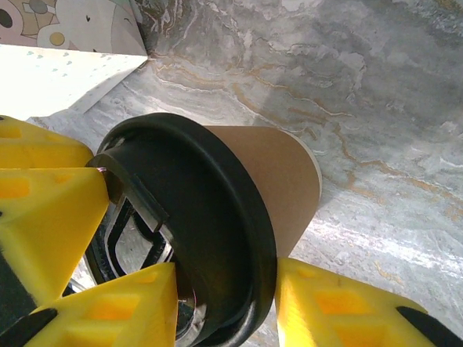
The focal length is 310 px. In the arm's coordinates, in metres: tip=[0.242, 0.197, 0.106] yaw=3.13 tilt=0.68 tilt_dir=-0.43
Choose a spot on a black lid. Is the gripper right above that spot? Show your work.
Black lid: pixel (207, 197)
Spot straight below the gripper: (227, 275)
Offset right in the image ~ -0.004 m
Offset up in the image ~ 0.025 m
Image right, in the arm's axes = (cos(yaw), sin(yaw)) = (cos(3.13), sin(3.13)) = (-1.000, 0.012)
Image up, in the arm's axes = (-sin(yaw), cos(yaw)) = (-0.012, -1.000)
Move = offset right * image right + offset up * image up = -0.004 * (-1.000, 0.012) + 0.025 * (-0.012, -1.000) = (0.004, -0.025) m
New position = tip + move = (0.242, 0.197) + (0.004, -0.025) = (0.246, 0.172) m
Length of the move = sqrt(0.004**2 + (-0.025)**2) = 0.025 m
Lined up (within 0.02 m)? 0.025 >= 0.02, so no
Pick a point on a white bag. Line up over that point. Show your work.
White bag: pixel (50, 58)
Spot straight below the gripper: (227, 275)
Offset right in the image ~ -0.137 m
Offset up in the image ~ 0.078 m
Image right, in the arm's axes = (cos(yaw), sin(yaw)) = (cos(3.13), sin(3.13)) = (-1.000, 0.012)
Image up, in the arm's axes = (-sin(yaw), cos(yaw)) = (-0.012, -1.000)
Move = offset right * image right + offset up * image up = -0.137 * (-1.000, 0.012) + 0.078 * (-0.012, -1.000) = (0.136, -0.080) m
New position = tip + move = (0.242, 0.197) + (0.136, -0.080) = (0.378, 0.117) m
Length of the move = sqrt(0.136**2 + (-0.080)**2) = 0.158 m
Already lined up (within 0.02 m)? 0.158 >= 0.02, so no
